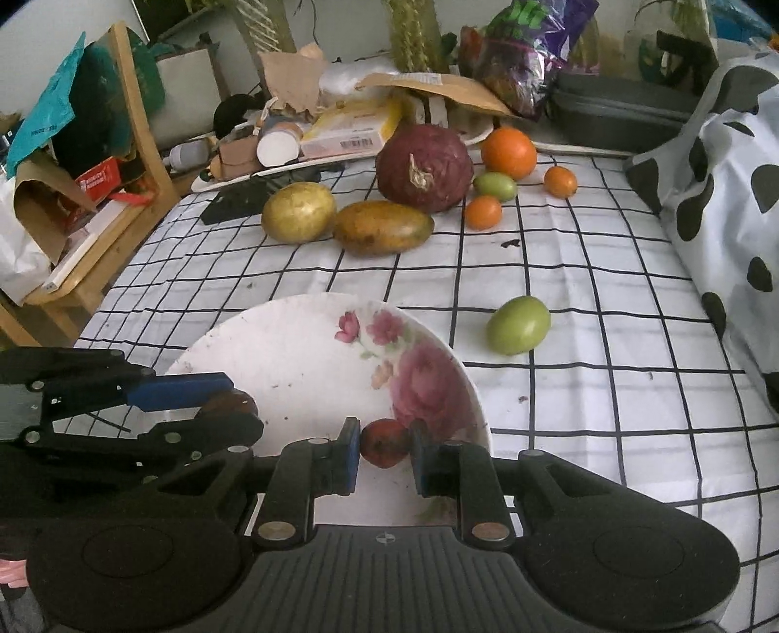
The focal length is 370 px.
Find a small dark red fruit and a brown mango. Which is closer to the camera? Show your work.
Small dark red fruit: at (384, 442), depth ≈ 12.7 cm
Brown mango: at (383, 228), depth ≈ 24.8 cm
Depths: 12.7 < 24.8
Answer: small dark red fruit
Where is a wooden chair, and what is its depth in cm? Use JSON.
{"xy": [144, 125], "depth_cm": 62.8}
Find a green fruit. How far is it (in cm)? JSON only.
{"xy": [518, 325], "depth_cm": 18.2}
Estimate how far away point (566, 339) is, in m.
0.191
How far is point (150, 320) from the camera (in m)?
0.298
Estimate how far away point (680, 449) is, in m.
0.134
